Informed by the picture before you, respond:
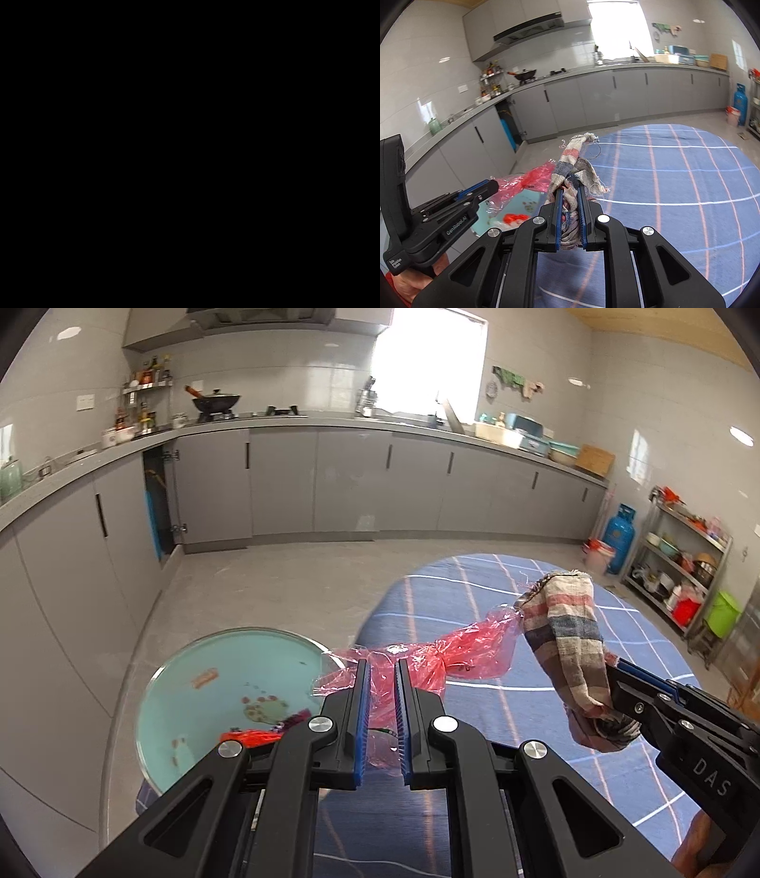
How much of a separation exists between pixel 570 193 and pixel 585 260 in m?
0.133

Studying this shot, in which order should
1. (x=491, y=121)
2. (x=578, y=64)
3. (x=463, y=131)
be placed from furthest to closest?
(x=578, y=64) → (x=491, y=121) → (x=463, y=131)

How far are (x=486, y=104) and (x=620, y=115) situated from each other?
152.6 centimetres

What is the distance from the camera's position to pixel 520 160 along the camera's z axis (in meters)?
1.701

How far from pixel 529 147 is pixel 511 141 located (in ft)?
0.921

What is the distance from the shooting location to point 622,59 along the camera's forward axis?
1785 mm

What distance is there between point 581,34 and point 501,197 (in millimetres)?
2338

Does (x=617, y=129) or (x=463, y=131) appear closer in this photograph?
(x=463, y=131)

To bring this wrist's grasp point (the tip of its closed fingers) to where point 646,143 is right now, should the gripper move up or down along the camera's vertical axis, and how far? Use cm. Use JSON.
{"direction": "up", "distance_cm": 7.0}

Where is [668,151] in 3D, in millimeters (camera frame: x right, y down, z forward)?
(260, -11, 314)

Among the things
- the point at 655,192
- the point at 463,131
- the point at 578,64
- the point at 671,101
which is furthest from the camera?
the point at 578,64

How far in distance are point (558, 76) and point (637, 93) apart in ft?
3.206

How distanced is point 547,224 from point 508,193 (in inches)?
4.90

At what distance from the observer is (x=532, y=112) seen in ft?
5.753

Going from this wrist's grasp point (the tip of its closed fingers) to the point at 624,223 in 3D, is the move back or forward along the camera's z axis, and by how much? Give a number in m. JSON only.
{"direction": "forward", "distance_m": 0.079}

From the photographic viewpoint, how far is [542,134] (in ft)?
6.313

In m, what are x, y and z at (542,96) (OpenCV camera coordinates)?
(-0.301, -0.707, 1.628)

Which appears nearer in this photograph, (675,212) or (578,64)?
(675,212)

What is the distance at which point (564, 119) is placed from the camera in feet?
5.940

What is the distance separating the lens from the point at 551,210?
0.293 ft

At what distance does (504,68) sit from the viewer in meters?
1.881

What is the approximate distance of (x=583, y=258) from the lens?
17.0cm

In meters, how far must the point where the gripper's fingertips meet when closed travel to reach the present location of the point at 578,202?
0.029

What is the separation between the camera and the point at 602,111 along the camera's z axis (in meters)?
1.732

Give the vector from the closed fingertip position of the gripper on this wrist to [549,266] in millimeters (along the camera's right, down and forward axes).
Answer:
(-29, 125, 37)

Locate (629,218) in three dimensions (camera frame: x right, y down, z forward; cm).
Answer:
(10.3, 10.5, 21.2)

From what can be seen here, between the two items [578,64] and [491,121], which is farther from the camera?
[578,64]
